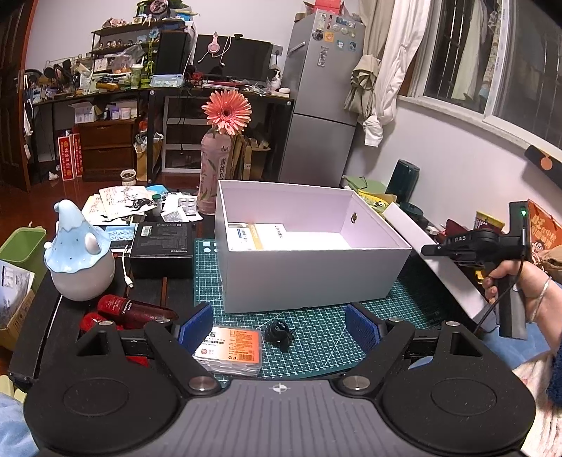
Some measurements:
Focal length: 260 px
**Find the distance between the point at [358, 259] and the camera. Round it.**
Around 35cm.

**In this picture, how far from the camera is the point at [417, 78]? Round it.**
Around 132cm.

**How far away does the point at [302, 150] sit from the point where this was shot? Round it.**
Around 179cm.

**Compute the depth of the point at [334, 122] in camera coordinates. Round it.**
Around 170cm.

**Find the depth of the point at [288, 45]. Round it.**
Around 169cm.

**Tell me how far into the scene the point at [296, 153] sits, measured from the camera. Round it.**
Around 180cm.

